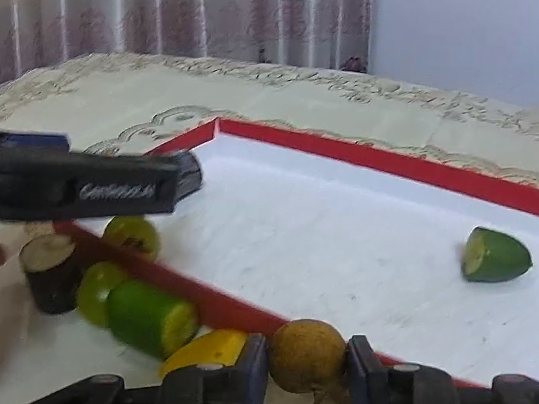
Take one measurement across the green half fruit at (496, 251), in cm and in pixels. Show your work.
Physical size: about 3.0 cm
Opposite edges: (496, 230), (496, 283)
Size in pixels = 283 - 230 = 53 px
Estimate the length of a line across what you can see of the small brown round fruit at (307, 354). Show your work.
Physical size: about 2.1 cm
Opposite edges: (307, 319), (307, 392)
Size in pixels = 392 - 319 = 73 px
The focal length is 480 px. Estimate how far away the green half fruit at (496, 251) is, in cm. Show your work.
Depth = focal length * physical size / size in pixels = 480 * 3.0 / 53 = 27.2 cm
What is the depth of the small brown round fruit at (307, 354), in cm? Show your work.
Depth = focal length * physical size / size in pixels = 480 * 2.1 / 73 = 13.8 cm
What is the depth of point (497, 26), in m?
1.05
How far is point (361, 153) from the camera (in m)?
0.36
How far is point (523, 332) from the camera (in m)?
0.24
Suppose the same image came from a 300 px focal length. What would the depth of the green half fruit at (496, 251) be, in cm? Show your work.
Depth = focal length * physical size / size in pixels = 300 * 3.0 / 53 = 17.0 cm
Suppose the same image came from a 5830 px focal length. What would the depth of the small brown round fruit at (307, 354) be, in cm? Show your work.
Depth = focal length * physical size / size in pixels = 5830 * 2.1 / 73 = 167.7 cm
